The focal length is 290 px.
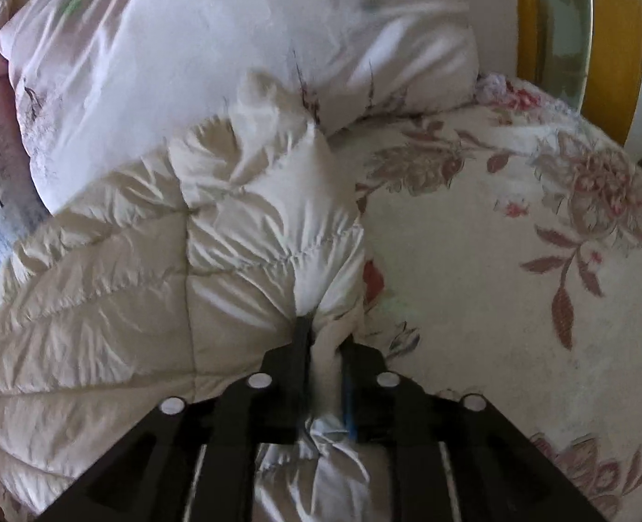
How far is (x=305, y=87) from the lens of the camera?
0.613ft

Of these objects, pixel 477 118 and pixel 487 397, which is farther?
pixel 477 118

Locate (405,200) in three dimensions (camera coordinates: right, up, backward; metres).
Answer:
(0.060, 0.042, -0.190)

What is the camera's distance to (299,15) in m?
0.143

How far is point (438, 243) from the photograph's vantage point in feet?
0.538

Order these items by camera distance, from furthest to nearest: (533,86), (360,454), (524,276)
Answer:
(533,86) > (524,276) > (360,454)

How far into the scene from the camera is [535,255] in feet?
0.461

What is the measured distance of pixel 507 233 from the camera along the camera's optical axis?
155 mm

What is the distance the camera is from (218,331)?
126 millimetres

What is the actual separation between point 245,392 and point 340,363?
0.037 metres

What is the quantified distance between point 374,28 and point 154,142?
0.194 metres

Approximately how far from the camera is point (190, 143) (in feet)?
0.445

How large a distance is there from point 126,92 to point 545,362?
1.077 ft

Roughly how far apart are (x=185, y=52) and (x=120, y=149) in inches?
3.81

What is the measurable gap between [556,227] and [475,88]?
0.649 feet

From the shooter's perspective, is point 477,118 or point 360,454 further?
point 477,118

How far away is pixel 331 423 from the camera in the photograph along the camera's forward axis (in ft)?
0.284

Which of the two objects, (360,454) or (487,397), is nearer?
(360,454)

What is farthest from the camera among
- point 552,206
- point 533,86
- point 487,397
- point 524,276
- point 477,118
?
point 533,86

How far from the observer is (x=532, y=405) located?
0.315ft

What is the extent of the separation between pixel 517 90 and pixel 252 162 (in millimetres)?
374

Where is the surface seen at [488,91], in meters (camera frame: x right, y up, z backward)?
(0.203, 0.203, -0.254)

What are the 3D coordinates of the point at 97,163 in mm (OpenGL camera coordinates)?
(-197, 85, -182)
